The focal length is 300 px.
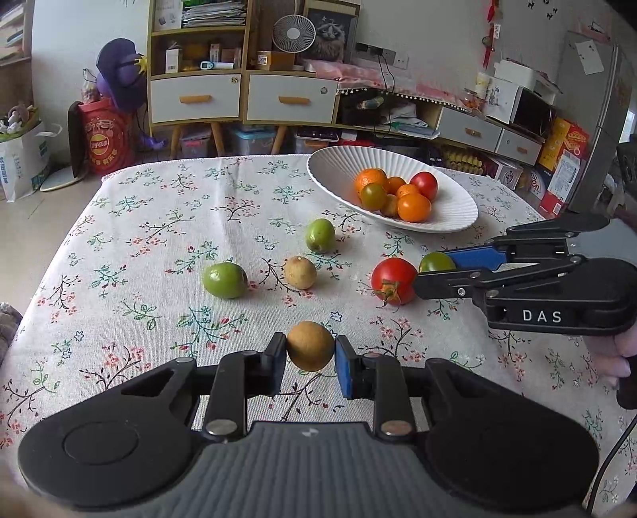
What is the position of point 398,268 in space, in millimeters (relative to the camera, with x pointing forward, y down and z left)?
(221, -3, -68)

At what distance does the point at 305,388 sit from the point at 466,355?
12.8 cm

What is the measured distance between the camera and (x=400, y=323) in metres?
0.222

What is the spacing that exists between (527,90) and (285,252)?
178.1cm

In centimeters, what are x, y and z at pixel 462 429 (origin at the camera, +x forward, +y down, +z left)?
(5.4, 3.5, -3.5)

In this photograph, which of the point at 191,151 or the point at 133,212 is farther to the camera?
the point at 191,151

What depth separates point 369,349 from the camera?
20.2 centimetres

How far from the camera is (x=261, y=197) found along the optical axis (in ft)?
1.106

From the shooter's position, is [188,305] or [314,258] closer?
[188,305]

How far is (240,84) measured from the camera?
37.25 inches

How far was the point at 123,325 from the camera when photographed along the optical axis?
18.3 centimetres

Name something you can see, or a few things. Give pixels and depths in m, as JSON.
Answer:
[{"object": "cloth", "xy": [119, 247], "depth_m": 0.244}, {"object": "brown fruit", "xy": [310, 346], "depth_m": 0.138}, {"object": "green tomato", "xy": [436, 262], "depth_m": 0.187}, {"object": "red tomato", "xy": [393, 279], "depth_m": 0.217}]

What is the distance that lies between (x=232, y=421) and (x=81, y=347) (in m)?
0.177

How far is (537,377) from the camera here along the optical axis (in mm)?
188

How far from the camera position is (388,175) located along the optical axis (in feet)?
1.256

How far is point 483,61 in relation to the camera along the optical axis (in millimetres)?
1208

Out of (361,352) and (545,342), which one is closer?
(361,352)

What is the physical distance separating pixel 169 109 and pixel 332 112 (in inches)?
26.10
